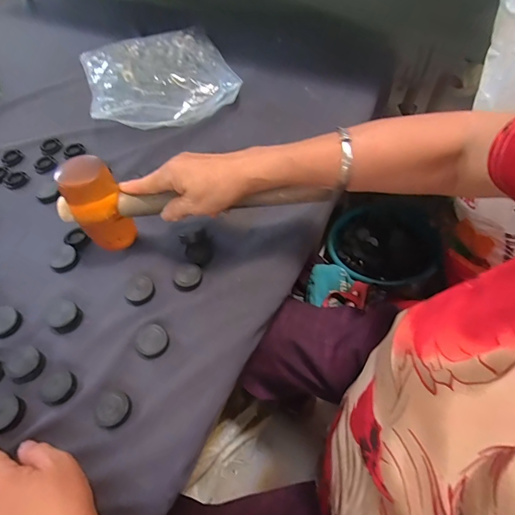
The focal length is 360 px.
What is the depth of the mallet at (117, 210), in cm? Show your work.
Endpoints: (60, 164), (325, 201)
True span ≈ 29.9 cm
Span in the image = √((325 - 60)² + (201 - 164)²) = 268 px
Distance from the camera = focal length × true span / span in the image = 360 × 29.9 / 268 = 40.2 cm
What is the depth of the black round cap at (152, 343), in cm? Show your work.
Endpoints: (152, 323), (152, 358)
True span ≈ 3.8 cm
Span in the image = 358 - 323 = 35 px
Distance from the camera = focal length × true span / span in the image = 360 × 3.8 / 35 = 39.1 cm
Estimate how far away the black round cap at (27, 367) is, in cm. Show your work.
Endpoints: (9, 377), (40, 351)
True span ≈ 4.2 cm
Span in the image = √((40 - 9)² + (377 - 351)²) = 40 px
Distance from the camera = focal length × true span / span in the image = 360 × 4.2 / 40 = 37.8 cm
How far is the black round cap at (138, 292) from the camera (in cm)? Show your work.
Endpoints: (139, 274), (139, 305)
True span ≈ 3.6 cm
Span in the image = 305 - 274 = 31 px
Distance from the camera = focal length × true span / span in the image = 360 × 3.6 / 31 = 41.8 cm
